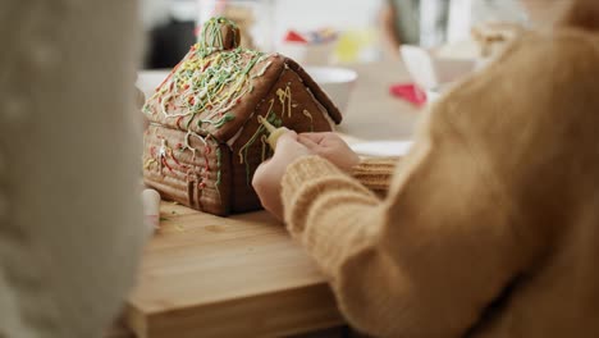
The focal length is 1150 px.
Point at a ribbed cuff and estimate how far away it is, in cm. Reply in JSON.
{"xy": [306, 173], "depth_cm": 106.4}
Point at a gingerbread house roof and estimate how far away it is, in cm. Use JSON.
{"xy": [223, 85], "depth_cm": 120.6}
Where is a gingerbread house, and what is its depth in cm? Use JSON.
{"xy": [225, 120], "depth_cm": 116.4}
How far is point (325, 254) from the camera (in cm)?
99.6
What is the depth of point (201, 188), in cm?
120.0
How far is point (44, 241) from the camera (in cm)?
82.6
